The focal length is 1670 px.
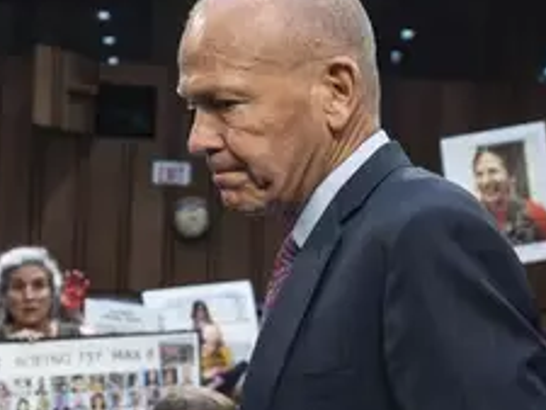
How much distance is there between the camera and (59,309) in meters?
5.40

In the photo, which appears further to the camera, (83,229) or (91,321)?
(83,229)

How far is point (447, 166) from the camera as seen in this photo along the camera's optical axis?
7.21m

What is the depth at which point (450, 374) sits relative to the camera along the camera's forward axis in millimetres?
1286

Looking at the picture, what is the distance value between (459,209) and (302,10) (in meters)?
0.21

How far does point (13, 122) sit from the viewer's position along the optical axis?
12.3m

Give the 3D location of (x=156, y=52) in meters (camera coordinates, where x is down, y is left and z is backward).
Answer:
(-1.14, 0.87, -12.67)

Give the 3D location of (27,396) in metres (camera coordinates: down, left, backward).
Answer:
(0.51, 0.64, -4.41)

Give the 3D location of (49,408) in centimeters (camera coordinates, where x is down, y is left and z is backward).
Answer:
(54, 59, -442)

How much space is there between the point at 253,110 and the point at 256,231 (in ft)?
35.9

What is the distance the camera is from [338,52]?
141cm

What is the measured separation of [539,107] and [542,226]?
574cm

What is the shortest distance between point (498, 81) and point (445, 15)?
68cm

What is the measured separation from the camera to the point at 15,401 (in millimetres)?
4400

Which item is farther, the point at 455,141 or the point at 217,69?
the point at 455,141

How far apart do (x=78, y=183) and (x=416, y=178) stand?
1109cm

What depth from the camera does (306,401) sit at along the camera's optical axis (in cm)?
137

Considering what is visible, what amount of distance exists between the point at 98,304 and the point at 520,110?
601cm

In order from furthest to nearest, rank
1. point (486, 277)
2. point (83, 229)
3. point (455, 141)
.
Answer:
point (83, 229)
point (455, 141)
point (486, 277)

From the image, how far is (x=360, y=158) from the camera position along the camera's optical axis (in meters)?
1.44

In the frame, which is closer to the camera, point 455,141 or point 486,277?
point 486,277

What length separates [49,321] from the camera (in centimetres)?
532

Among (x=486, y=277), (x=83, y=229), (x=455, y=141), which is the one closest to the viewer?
(x=486, y=277)
